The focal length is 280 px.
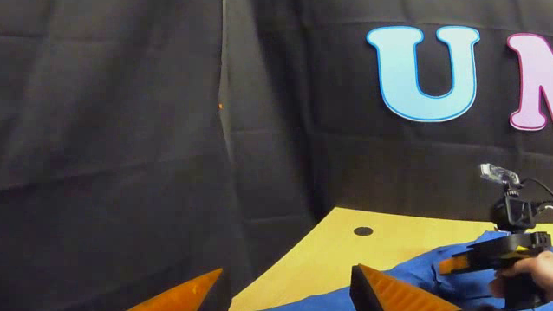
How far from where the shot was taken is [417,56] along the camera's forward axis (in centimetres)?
64.5

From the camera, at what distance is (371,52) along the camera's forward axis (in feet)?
2.32

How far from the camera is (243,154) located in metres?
1.01

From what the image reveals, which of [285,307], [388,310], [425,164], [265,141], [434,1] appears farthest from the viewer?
[265,141]

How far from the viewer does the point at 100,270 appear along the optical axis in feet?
1.96

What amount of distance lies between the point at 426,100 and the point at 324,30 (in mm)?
381

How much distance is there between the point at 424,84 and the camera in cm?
66.5

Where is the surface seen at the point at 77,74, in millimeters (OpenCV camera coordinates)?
(-515, -237, 551)

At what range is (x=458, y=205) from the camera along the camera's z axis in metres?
0.71

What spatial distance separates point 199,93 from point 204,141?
18.2cm

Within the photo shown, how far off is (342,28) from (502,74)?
1.588 ft

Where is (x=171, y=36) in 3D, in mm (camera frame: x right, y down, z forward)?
(-338, -427, 762)

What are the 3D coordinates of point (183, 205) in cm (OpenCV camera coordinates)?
(-29.1, 17.7, 81.8)

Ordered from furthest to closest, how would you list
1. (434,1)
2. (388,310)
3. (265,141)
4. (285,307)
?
(265,141)
(434,1)
(285,307)
(388,310)

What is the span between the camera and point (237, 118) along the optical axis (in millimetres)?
975

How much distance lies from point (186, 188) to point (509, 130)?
0.98 meters

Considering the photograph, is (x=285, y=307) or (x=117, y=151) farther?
(x=117, y=151)

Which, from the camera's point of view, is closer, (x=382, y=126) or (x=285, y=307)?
(x=285, y=307)

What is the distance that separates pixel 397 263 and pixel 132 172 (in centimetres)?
71.6

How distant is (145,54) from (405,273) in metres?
0.92

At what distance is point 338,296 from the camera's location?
426 millimetres

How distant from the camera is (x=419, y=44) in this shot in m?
0.63
